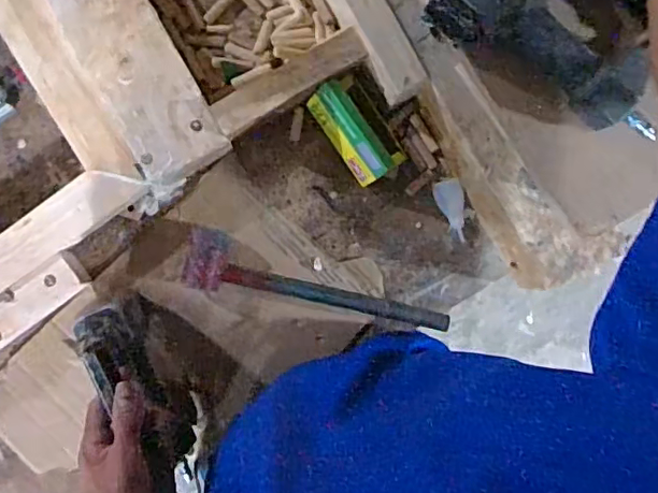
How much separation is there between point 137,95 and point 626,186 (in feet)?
1.648

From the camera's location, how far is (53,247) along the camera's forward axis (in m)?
0.660

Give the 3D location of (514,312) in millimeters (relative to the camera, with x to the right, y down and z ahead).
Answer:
(448, 158, 1472)

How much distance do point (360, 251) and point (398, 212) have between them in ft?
0.220

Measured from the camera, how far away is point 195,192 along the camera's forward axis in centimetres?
71.9

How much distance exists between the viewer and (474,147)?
0.640 m

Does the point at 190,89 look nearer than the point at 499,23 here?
No

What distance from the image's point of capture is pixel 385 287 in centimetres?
73.7

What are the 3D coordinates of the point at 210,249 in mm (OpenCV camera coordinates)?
(-135, 3, 680)

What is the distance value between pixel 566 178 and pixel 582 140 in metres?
0.038

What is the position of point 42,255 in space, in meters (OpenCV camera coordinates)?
(-0.318, 0.009, 0.659)

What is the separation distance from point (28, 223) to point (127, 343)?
0.178 meters

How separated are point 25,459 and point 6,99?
42.1 centimetres

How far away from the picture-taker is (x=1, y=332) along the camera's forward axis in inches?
25.94

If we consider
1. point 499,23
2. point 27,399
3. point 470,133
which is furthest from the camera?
point 27,399

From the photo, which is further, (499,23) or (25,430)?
(25,430)

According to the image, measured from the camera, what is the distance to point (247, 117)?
0.652 m

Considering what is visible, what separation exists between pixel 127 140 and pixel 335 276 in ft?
0.945

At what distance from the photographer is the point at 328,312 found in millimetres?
733

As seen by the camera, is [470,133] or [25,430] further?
[25,430]

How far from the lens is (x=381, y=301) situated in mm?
737

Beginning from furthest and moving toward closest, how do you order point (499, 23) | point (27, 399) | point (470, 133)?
point (27, 399) > point (470, 133) > point (499, 23)

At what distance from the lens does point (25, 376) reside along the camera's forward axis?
0.697m
